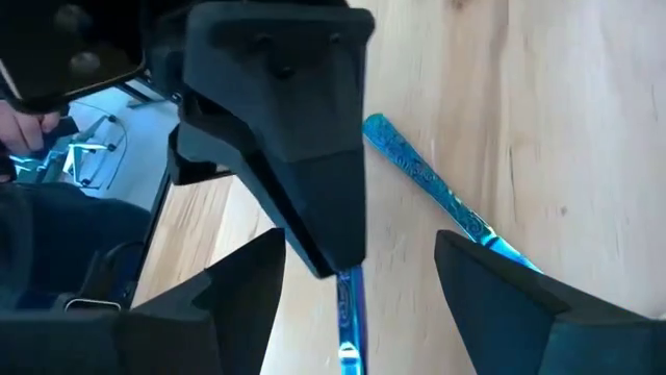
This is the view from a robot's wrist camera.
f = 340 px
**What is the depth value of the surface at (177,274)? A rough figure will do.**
Approx. 12 in.

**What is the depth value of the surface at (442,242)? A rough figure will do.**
Approx. 4 in.

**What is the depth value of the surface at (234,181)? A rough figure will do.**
Approx. 12 in.

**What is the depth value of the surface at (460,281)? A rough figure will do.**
Approx. 4 in.

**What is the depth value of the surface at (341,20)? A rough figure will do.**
Approx. 4 in.

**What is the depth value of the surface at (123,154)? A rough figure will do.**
Approx. 109 in.

